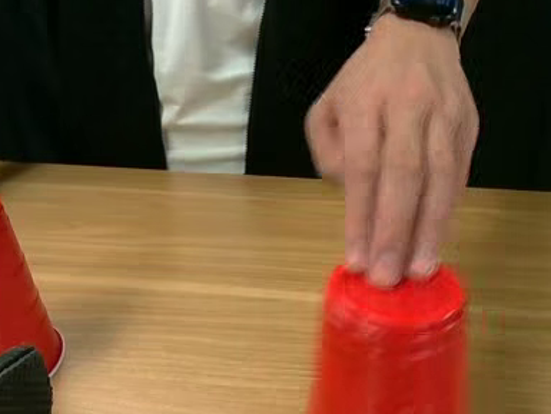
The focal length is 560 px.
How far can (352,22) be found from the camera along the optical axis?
601 mm

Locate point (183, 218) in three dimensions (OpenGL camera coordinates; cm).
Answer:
(-9.1, -1.1, -56.8)

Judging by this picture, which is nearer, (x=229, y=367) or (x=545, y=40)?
(x=229, y=367)

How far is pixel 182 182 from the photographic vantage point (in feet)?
2.127

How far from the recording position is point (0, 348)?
1.126 ft

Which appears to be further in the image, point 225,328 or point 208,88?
point 208,88

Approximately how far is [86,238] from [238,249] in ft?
0.481

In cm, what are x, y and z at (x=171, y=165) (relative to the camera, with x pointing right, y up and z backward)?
(-13.0, 5.3, -70.6)

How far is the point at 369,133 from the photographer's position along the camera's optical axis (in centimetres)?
24.9

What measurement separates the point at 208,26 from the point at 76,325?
0.359 metres

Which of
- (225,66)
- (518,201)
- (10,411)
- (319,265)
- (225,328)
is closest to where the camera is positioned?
(10,411)

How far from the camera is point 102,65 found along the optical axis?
655 millimetres

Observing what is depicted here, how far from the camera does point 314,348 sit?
385 mm

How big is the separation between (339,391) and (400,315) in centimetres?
4.6

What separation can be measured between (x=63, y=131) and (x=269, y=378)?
19.94 inches

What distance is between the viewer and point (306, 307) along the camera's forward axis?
42.8cm

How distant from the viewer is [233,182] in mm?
644

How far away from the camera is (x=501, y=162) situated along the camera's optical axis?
2.333 feet

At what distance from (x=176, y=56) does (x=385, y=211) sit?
0.457 m

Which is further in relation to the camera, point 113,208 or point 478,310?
point 113,208

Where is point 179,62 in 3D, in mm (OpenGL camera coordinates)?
(-109, 166, -636)

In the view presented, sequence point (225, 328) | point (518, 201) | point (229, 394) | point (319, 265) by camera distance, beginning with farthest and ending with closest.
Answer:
point (518, 201) > point (319, 265) > point (225, 328) > point (229, 394)

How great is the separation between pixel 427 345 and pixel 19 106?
2.276 ft
